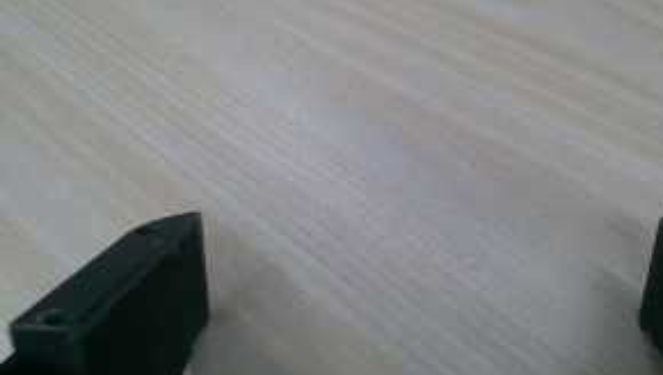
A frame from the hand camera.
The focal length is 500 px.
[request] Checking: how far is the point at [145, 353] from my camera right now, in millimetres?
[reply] roughly 68 millimetres
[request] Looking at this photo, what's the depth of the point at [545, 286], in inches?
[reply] roughly 3.9 inches
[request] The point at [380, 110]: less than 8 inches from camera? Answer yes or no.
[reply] yes
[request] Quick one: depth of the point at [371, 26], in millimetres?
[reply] roughly 138 millimetres
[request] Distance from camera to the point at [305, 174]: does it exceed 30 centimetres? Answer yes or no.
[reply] no
